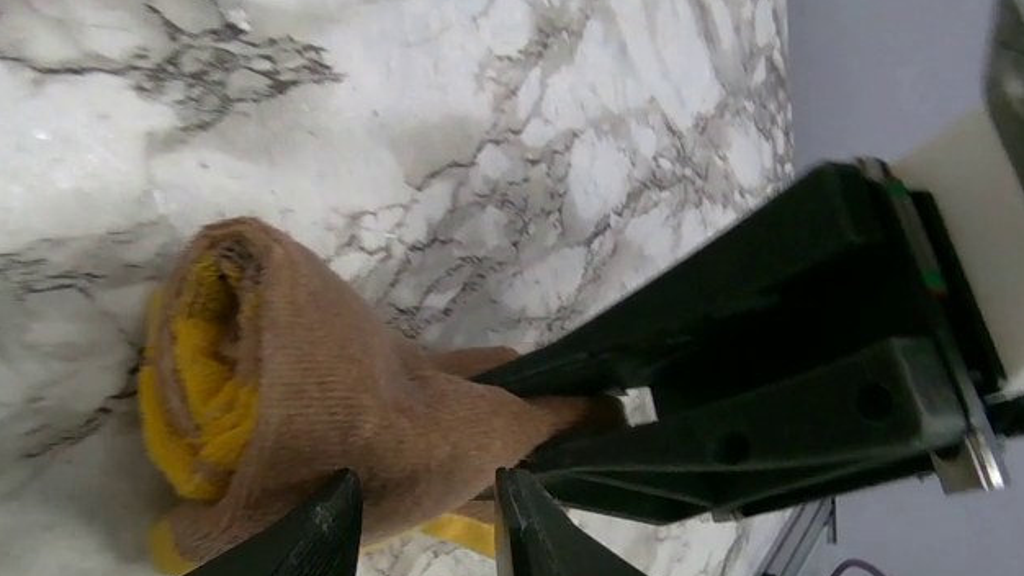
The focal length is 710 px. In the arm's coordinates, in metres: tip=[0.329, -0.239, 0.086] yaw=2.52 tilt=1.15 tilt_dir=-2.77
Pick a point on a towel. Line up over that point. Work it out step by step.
Towel: pixel (288, 393)
Where the gripper would land: (390, 479)
Offset right in the image ≈ -0.026 m
Offset up in the image ≈ 0.019 m
Image right, in the arm's axes = (cos(yaw), sin(yaw)) = (cos(2.52), sin(2.52)) = (-0.813, 0.582)
Image up, in the arm's axes = (-sin(yaw), cos(yaw)) = (-0.582, -0.813)
Move = offset right · image right + offset up · image up = -0.026 · (-0.813, 0.582) + 0.019 · (-0.582, -0.813) = (0.010, -0.031) m
Target = tip + move = (0.329, -0.239) + (0.010, -0.031) = (0.339, -0.270) m
Distance to move = √(0.010² + (-0.031)²) = 0.033 m
Already lined up (within 0.02 m)? 0.033 ≥ 0.02, so no
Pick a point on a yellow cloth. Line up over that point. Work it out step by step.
Yellow cloth: pixel (221, 398)
Where the gripper would land: (390, 479)
Offset right in the image ≈ -0.026 m
Offset up in the image ≈ 0.019 m
Image right, in the arm's axes = (cos(yaw), sin(yaw)) = (cos(2.52), sin(2.52)) = (-0.813, 0.582)
Image up, in the arm's axes = (-sin(yaw), cos(yaw)) = (-0.582, -0.813)
Move = offset right · image right + offset up · image up = -0.026 · (-0.813, 0.582) + 0.019 · (-0.582, -0.813) = (0.010, -0.031) m
Target = tip + move = (0.329, -0.239) + (0.010, -0.031) = (0.339, -0.270) m
Distance to move = √(0.010² + (-0.031)²) = 0.033 m
Already lined up (within 0.02 m)? 0.033 ≥ 0.02, so no
